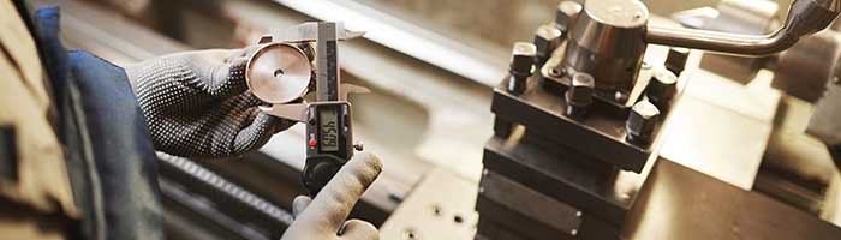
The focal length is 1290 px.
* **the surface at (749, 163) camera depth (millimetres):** 1223
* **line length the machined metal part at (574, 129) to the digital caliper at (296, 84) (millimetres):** 240
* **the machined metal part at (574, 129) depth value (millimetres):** 1091
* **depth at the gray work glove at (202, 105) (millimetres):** 1143
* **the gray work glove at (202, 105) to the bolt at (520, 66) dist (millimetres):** 285
